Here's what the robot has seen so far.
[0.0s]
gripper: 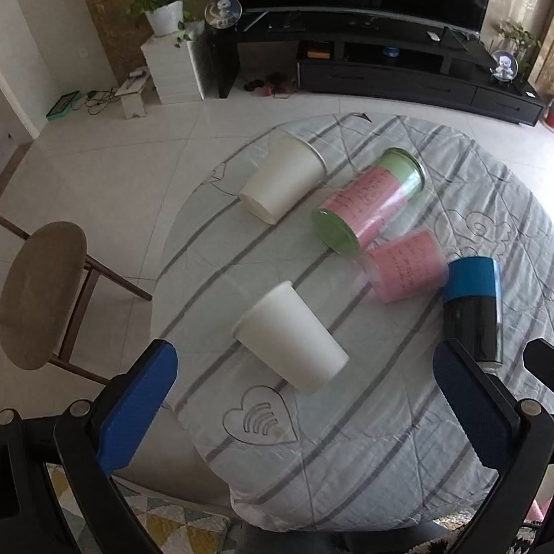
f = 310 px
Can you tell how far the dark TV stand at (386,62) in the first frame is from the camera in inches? The camera sees the dark TV stand at (386,62) in the first frame at a depth of 55.2 in.
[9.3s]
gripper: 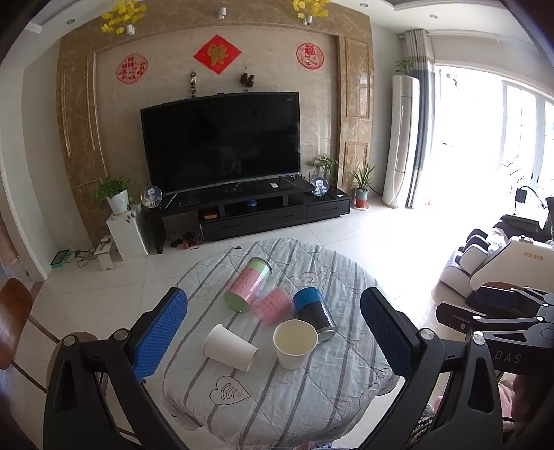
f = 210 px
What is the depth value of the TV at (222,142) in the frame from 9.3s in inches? The camera is separated from the TV at (222,142) in the frame from 9.3s by 67.6 in.
